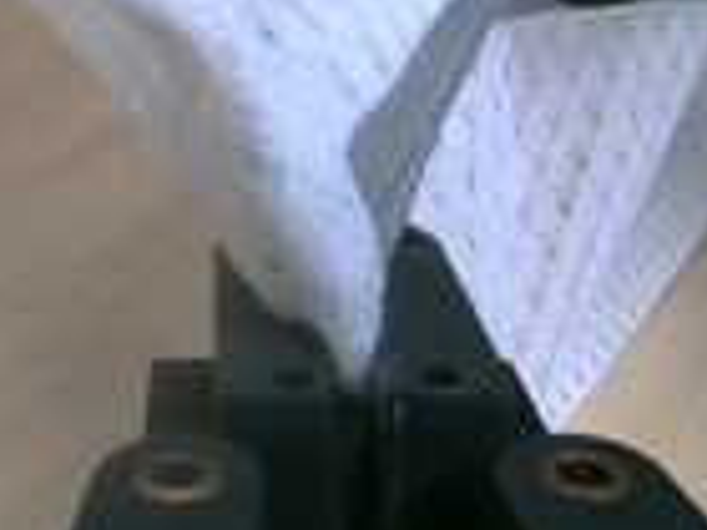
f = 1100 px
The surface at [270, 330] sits 8.9 centimeters from the camera.
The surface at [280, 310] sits 9.3 centimeters from the camera.
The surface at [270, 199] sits 9.1 centimeters from the camera.
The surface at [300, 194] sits 9.1 centimeters from the camera.
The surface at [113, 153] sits 15.0 centimeters from the camera.
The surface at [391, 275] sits 9.9 centimeters from the camera.
